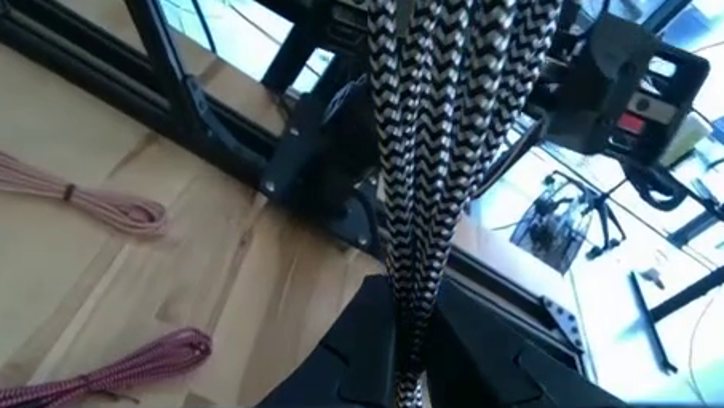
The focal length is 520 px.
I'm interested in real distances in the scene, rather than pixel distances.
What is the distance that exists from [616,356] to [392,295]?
2779mm

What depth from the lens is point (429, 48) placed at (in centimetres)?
7.5

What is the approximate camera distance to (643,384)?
2.445 metres

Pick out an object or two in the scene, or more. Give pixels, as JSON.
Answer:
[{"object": "black-and-white cable", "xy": [438, 111]}]

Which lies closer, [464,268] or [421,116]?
[421,116]

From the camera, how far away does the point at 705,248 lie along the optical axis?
3252 mm

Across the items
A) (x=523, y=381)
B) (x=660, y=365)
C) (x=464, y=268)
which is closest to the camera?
(x=523, y=381)

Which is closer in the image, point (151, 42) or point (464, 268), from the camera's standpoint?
point (151, 42)

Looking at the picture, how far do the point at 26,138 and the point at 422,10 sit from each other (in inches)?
16.59

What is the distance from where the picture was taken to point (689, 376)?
9.026 feet

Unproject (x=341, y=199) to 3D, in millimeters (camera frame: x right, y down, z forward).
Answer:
(-21, -5, 519)

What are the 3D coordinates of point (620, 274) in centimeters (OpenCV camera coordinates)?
(158.2, 43.0, 313.8)

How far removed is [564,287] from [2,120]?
674 millimetres

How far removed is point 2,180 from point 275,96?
0.329 meters

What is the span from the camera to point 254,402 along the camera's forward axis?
364mm

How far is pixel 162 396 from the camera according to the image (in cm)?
32.9

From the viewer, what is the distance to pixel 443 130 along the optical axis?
0.079 m

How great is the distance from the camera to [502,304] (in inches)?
23.64
